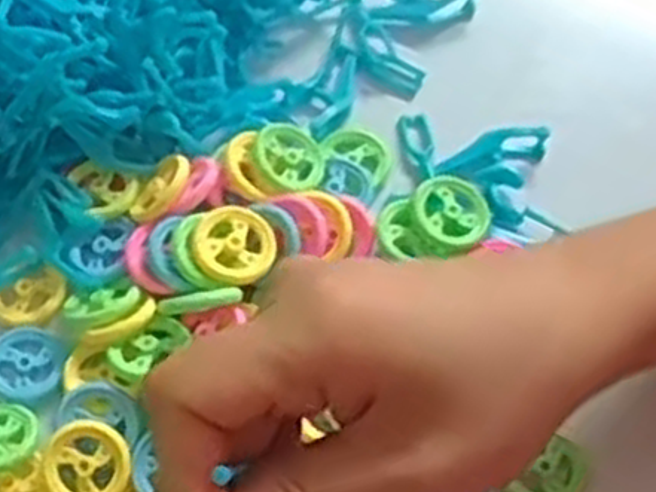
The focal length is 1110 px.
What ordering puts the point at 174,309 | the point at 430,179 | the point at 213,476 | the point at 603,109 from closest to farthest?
the point at 213,476 < the point at 174,309 < the point at 430,179 < the point at 603,109

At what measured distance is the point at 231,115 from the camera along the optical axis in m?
0.432

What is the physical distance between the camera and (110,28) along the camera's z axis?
419mm

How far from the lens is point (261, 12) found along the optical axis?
45.4 centimetres

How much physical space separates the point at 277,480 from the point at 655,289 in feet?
0.385

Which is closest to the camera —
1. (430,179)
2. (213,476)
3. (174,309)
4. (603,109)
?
(213,476)

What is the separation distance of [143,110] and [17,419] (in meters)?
0.124

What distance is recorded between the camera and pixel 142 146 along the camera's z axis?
16.59 inches

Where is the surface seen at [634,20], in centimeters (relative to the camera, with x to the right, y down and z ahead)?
(16.3, -12.2, 63.0)

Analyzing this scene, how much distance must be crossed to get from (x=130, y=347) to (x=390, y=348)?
0.144 m

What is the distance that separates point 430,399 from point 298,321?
0.119ft

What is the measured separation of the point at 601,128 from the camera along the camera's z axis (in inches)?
27.44

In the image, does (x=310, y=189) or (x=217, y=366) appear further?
(x=310, y=189)

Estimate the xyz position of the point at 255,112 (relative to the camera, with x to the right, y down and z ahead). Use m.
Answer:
(-0.029, -0.052, 0.438)

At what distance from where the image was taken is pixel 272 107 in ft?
1.453

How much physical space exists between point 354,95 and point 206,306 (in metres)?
0.123

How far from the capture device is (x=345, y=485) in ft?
0.875

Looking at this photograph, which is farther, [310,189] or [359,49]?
[359,49]

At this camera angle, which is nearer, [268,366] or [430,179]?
[268,366]

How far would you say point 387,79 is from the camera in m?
0.461

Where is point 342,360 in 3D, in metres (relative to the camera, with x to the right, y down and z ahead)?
(0.003, 0.026, 0.259)

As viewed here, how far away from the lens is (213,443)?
0.259 metres

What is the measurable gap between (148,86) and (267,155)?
5.1 centimetres
